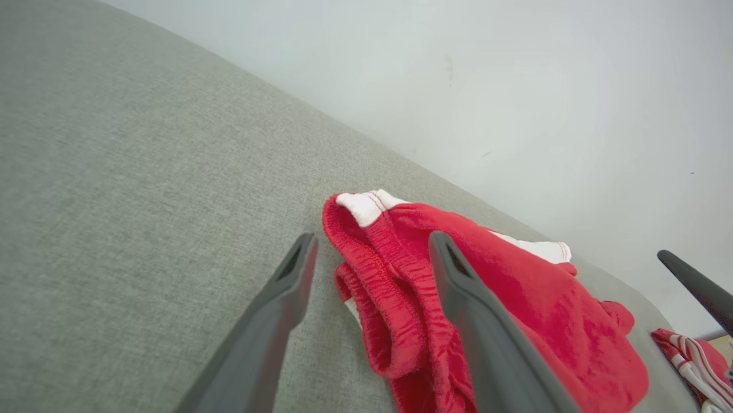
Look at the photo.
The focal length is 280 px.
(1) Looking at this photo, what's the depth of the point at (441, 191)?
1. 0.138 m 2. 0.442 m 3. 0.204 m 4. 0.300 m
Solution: 4
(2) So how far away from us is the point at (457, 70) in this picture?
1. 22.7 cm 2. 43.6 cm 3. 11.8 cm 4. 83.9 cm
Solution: 2
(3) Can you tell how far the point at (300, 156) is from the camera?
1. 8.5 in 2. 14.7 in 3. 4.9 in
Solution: 1
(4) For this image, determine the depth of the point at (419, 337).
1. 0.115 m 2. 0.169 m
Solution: 1
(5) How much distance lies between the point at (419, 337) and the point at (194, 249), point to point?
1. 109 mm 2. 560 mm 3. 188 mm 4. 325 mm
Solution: 1
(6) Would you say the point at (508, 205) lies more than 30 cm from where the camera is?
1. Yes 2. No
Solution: 1
